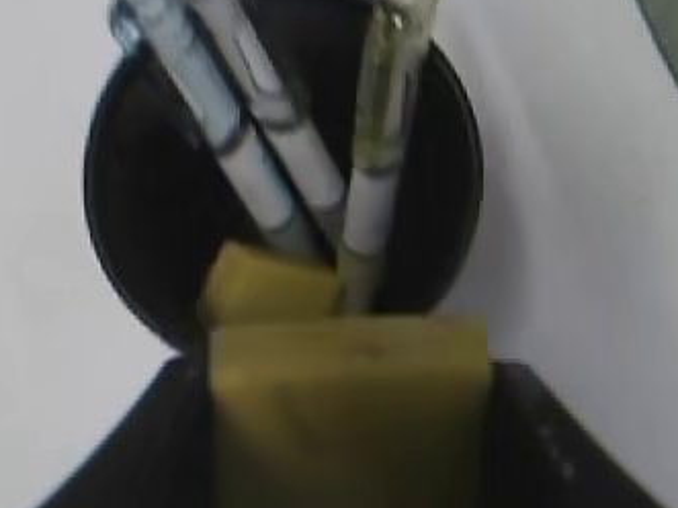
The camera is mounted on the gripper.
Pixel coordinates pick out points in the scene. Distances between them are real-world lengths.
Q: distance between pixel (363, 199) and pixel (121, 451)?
Roughly 125 millimeters
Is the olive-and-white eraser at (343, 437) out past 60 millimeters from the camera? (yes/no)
Yes
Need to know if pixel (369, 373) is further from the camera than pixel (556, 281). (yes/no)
No
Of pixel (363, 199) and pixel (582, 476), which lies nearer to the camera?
Pixel (582, 476)
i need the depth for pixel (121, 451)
Roughly 96 millimeters
